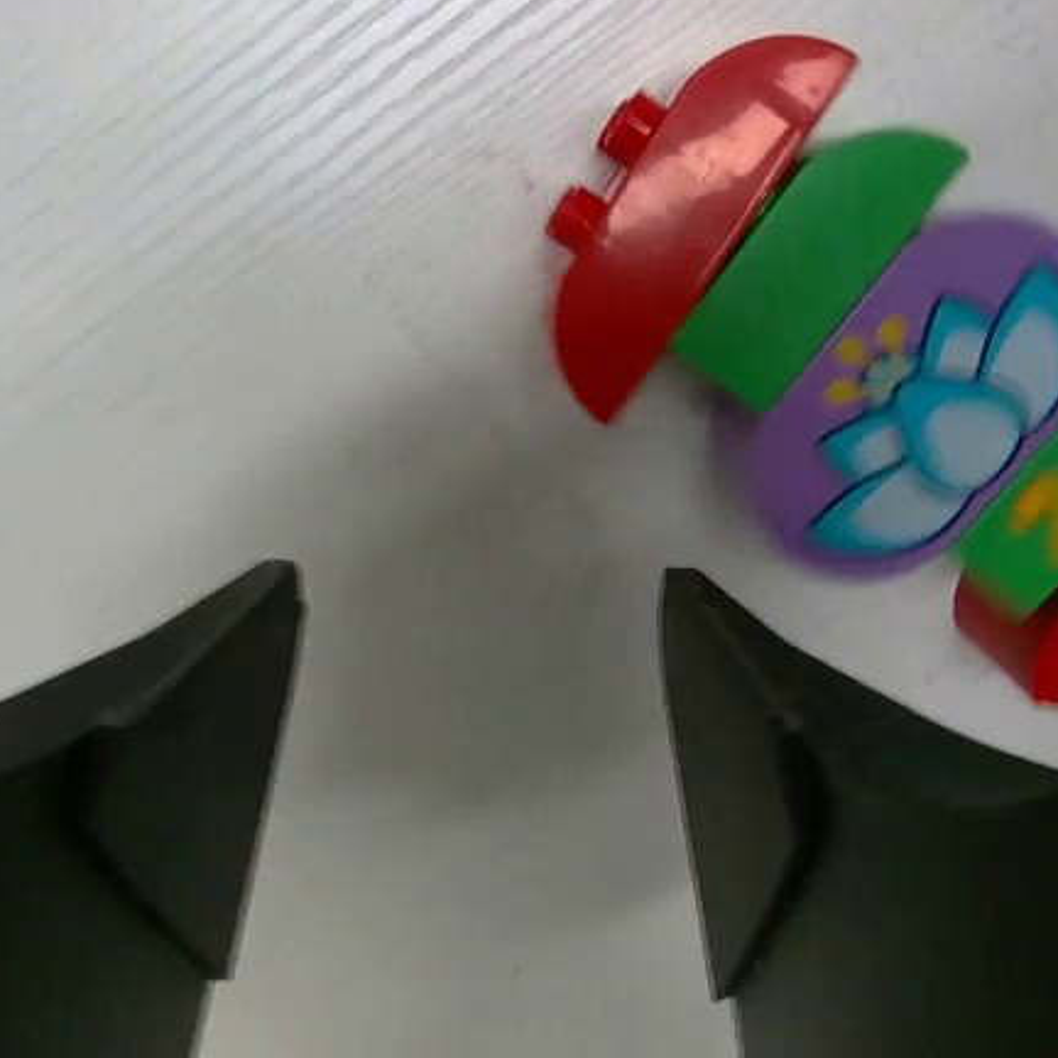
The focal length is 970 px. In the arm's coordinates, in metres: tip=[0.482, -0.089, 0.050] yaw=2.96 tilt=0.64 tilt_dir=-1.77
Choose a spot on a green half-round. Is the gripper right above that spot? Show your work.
Green half-round: pixel (824, 251)
Going straight down, the gripper lands at: (482, 520)
Offset right in the picture ≈ 0.052 m
Offset up in the picture ≈ 0.050 m
Picture right, in the arm's axes = (cos(yaw), sin(yaw)) = (cos(2.96), sin(2.96)) = (-0.984, 0.181)
Picture up, in the arm's axes = (-sin(yaw), cos(yaw)) = (-0.181, -0.984)
Move = offset right · picture right + offset up · picture up = 0.052 · (-0.984, 0.181) + 0.050 · (-0.181, -0.984) = (-0.060, -0.040) m
Goal = tip + move = (0.482, -0.089) + (-0.060, -0.040) = (0.422, -0.129) m
Length of the move = √((-0.060)² + (-0.040)²) = 0.072 m
Lined up (within 0.02 m)? 0.072 ≥ 0.02, so no
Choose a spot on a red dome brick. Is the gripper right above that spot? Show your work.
Red dome brick: pixel (689, 189)
Going straight down, the gripper lands at: (482, 520)
Offset right in the picture ≈ 0.032 m
Offset up in the picture ≈ 0.059 m
Picture right, in the arm's axes = (cos(yaw), sin(yaw)) = (cos(2.96), sin(2.96)) = (-0.984, 0.181)
Picture up, in the arm's axes = (-sin(yaw), cos(yaw)) = (-0.181, -0.984)
Move = offset right · picture right + offset up · picture up = 0.032 · (-0.984, 0.181) + 0.059 · (-0.181, -0.984) = (-0.042, -0.052) m
Goal = tip + move = (0.482, -0.089) + (-0.042, -0.052) = (0.440, -0.141) m
Length of the move = √((-0.042)² + (-0.052)²) = 0.067 m
Lined up (within 0.02 m)? 0.067 ≥ 0.02, so no
